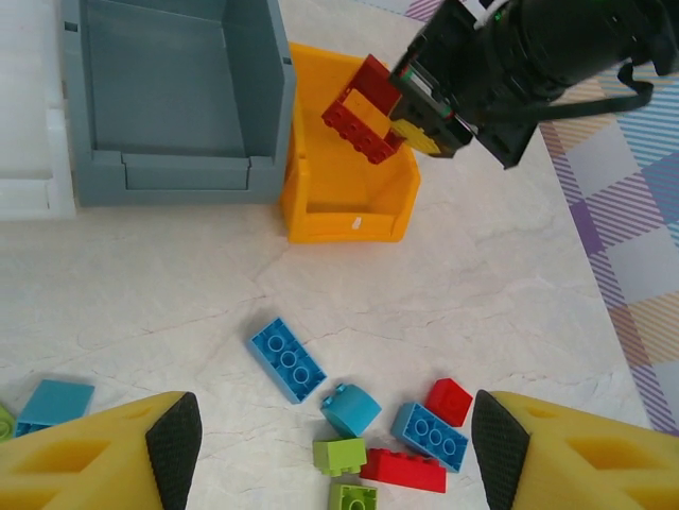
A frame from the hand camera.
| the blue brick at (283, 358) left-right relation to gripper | left |
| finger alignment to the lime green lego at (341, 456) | right by 1 centimeter, down by 20 centimeters |
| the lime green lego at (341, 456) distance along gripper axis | 15 centimeters |
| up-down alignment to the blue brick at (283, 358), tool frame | down by 15 centimeters |
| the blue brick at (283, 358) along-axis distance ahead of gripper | 20 centimeters |
